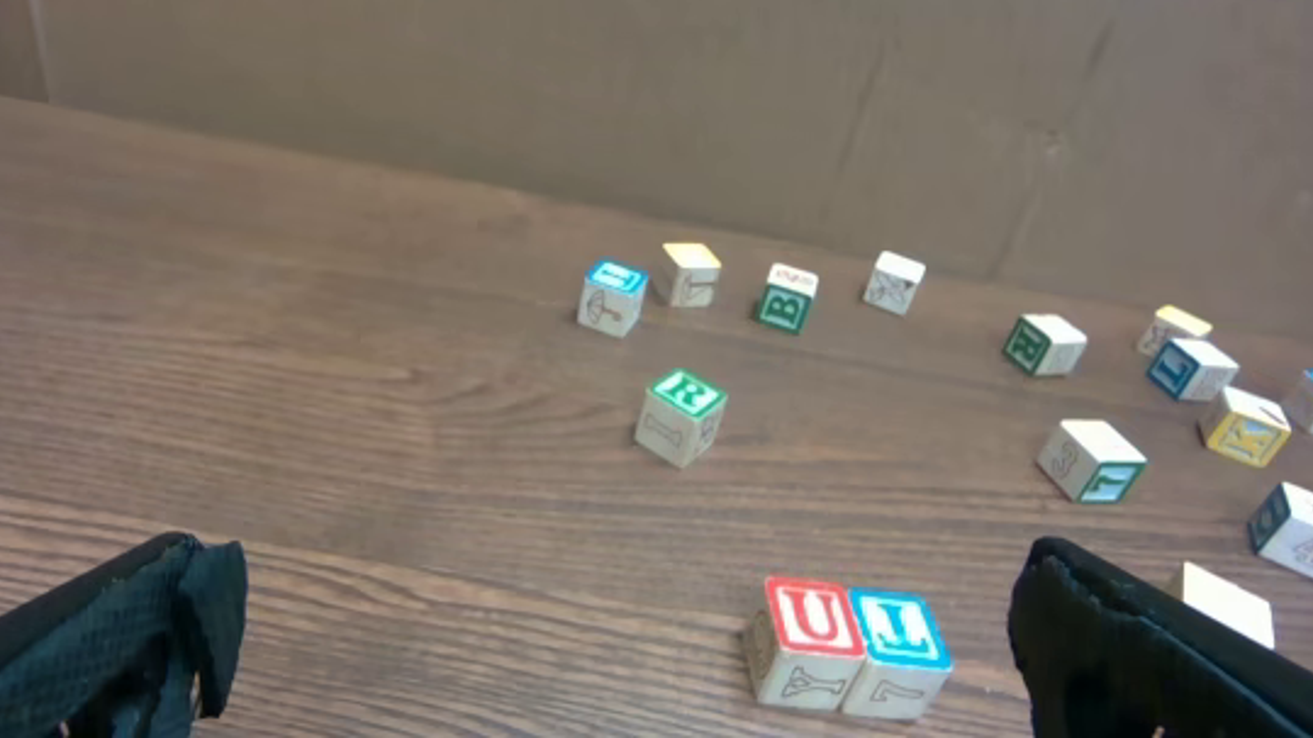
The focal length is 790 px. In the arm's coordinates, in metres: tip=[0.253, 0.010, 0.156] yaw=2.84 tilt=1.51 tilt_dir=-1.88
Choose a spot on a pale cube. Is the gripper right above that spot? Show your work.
Pale cube: pixel (1306, 529)
Spot straight below the gripper: below the picture
Gap right in the picture ≈ 0.369 m
Gap up in the picture ≈ 0.206 m
Picture right, in the arm's axes = (cos(yaw), sin(yaw)) = (cos(2.84), sin(2.84)) = (-0.955, 0.297)
Picture up, in the arm's axes = (-sin(yaw), cos(yaw)) = (-0.297, -0.955)
Move = gap right · picture right + gap up · picture up = 0.369 · (-0.955, 0.297) + 0.206 · (-0.297, -0.955) = (-0.414, -0.087) m
Target = tip + move = (0.253, 0.010) + (-0.414, -0.087) = (-0.161, -0.077) m
Distance to move = √((-0.414)² + (-0.087)²) = 0.423 m
Lined up (within 0.02 m)? 0.423 ≥ 0.02, so no
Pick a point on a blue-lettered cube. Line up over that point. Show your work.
Blue-lettered cube: pixel (612, 283)
Spot straight below the gripper: below the picture
Gap right in the picture ≈ 0.033 m
Gap up in the picture ≈ 0.331 m
Picture right, in the arm's axes = (cos(yaw), sin(yaw)) = (cos(2.84), sin(2.84)) = (-0.955, 0.297)
Picture up, in the arm's axes = (-sin(yaw), cos(yaw)) = (-0.297, -0.955)
Move = gap right · picture right + gap up · picture up = 0.033 · (-0.955, 0.297) + 0.331 · (-0.297, -0.955) = (-0.130, -0.306) m
Target = tip + move = (0.253, 0.010) + (-0.130, -0.306) = (0.123, -0.296) m
Distance to move = √((-0.130)² + (-0.306)²) = 0.332 m
Lined up already (within 0.02 m)? 0.332 ≥ 0.02, so no
